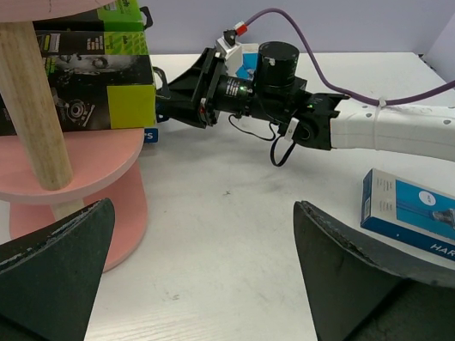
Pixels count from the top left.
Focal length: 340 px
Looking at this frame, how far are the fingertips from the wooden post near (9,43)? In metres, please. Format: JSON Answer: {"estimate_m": 0.143}
